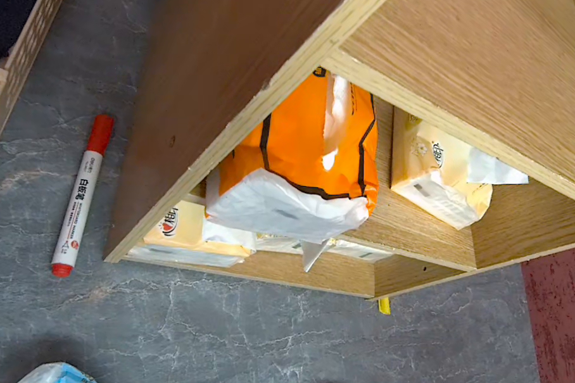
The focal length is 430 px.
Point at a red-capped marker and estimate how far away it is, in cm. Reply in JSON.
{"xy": [101, 131], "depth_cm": 40.0}
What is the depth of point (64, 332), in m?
0.346
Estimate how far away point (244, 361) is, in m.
0.430
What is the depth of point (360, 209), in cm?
26.8
